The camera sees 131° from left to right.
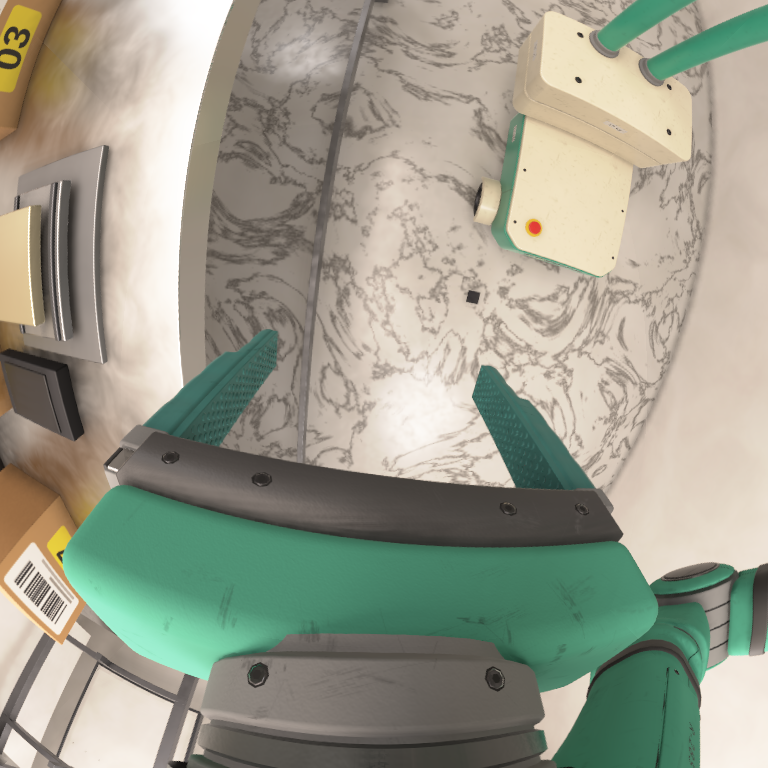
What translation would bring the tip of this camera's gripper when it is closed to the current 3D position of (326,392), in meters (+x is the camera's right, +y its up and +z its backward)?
(-0.202, -0.042, -0.977)

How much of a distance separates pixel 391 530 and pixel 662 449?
1.542m

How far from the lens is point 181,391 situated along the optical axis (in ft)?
0.373

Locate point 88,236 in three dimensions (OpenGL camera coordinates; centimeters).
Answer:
(-24.0, 12.0, -17.8)

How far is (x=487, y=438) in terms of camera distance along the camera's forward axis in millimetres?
1240

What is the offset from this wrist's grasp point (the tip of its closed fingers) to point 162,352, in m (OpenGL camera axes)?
(-0.173, 0.013, -0.018)

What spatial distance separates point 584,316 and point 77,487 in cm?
139.7

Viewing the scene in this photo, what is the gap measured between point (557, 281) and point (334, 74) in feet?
3.299

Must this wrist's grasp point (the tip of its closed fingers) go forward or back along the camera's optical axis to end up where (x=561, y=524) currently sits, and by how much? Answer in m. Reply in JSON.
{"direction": "back", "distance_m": 0.138}

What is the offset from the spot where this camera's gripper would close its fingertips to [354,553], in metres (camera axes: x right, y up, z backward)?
(-0.002, -0.043, 0.152)

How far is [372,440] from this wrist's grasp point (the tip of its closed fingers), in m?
1.077

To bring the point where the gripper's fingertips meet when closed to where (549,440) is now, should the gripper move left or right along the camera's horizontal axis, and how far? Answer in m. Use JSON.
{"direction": "right", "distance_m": 0.074}

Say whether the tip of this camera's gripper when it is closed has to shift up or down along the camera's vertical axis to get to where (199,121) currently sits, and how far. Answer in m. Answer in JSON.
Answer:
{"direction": "up", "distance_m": 0.171}

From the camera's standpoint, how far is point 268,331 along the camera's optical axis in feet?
0.628

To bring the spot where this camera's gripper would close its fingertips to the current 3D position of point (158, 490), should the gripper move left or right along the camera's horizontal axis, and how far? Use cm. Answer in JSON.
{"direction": "left", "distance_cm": 4.5}

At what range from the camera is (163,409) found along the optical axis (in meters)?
0.100

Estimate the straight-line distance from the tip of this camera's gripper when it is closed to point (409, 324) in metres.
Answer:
0.887

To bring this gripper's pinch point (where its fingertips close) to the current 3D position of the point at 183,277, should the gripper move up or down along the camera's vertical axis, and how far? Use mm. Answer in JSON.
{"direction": "up", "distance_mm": 66}

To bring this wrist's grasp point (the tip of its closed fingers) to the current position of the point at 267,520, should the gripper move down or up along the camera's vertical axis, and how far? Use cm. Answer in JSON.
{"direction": "down", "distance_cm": 4.0}

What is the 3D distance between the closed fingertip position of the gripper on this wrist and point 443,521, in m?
0.147
